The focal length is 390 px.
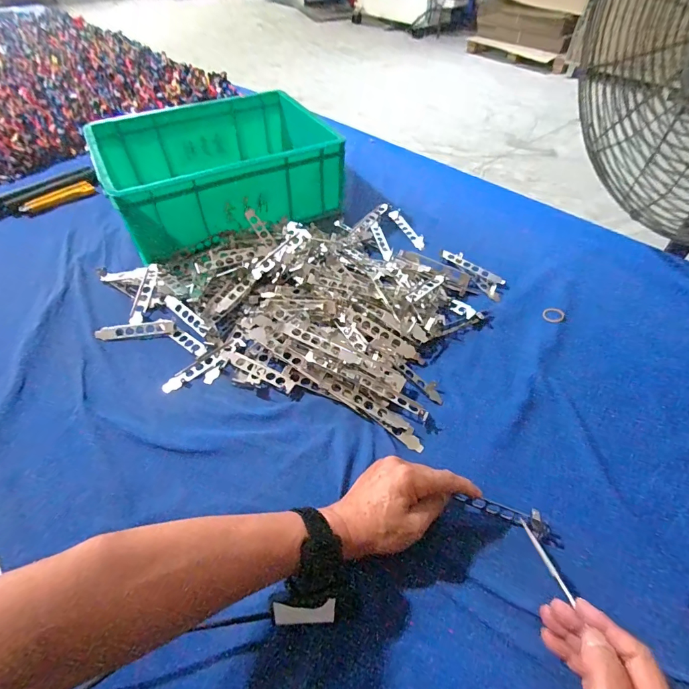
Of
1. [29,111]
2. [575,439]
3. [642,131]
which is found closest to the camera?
[575,439]

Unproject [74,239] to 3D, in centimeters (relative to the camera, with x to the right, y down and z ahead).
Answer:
(-53.3, -20.6, 77.0)

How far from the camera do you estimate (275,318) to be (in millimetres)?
565

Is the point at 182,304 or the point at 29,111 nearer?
the point at 182,304

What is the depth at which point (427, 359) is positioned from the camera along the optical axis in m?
0.554

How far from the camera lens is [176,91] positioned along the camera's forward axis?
1214 mm

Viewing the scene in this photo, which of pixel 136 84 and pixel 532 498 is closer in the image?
pixel 532 498

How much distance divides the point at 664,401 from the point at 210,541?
1.836 ft

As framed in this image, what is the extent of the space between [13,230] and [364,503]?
881 millimetres

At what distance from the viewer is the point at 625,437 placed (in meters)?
0.472

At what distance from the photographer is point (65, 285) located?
2.215ft

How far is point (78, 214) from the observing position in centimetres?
81.4

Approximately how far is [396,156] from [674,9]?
0.595 meters

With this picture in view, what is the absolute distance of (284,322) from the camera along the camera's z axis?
54.5cm

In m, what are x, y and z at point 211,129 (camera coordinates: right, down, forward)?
(-0.303, -0.490, 0.892)

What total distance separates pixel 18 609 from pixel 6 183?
105.9cm

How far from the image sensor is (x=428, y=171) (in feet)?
3.229

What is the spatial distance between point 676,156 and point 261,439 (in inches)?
27.58

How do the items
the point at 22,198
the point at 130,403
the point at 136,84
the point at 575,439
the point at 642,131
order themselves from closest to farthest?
the point at 575,439 → the point at 130,403 → the point at 642,131 → the point at 22,198 → the point at 136,84

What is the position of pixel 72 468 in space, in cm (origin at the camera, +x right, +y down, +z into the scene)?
(-31.8, 14.4, 45.6)

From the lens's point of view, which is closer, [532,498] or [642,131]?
[532,498]

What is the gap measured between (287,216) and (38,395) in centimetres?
49.4

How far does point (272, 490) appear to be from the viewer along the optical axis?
0.436 m
